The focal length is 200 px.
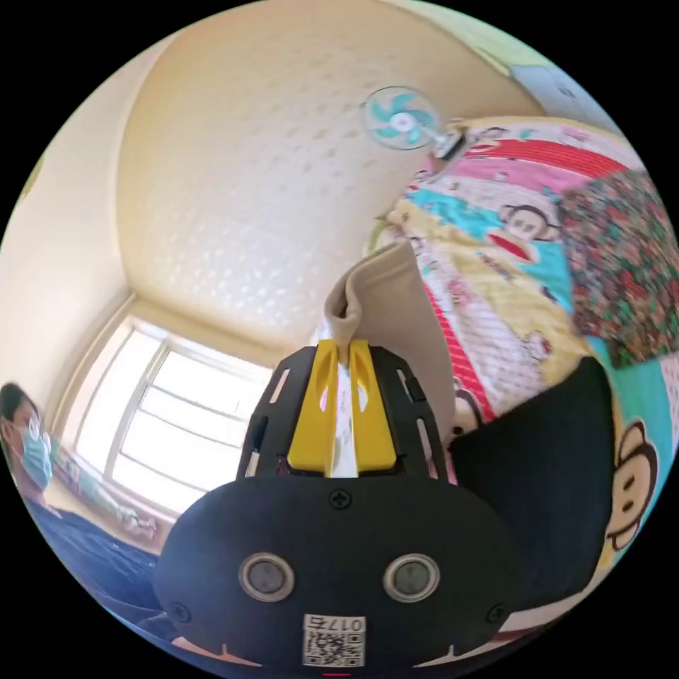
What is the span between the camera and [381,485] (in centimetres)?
4.7

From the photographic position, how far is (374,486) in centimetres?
4.7

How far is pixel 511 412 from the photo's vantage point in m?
0.22

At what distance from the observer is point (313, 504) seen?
4.3 centimetres

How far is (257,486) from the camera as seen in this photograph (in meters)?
0.05

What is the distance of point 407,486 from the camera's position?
46mm

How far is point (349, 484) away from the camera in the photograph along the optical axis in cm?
4.8

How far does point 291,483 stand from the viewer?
48 millimetres

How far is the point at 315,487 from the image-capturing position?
0.155 feet

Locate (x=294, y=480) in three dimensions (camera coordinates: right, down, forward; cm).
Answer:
(-1.2, 3.8, 4.9)
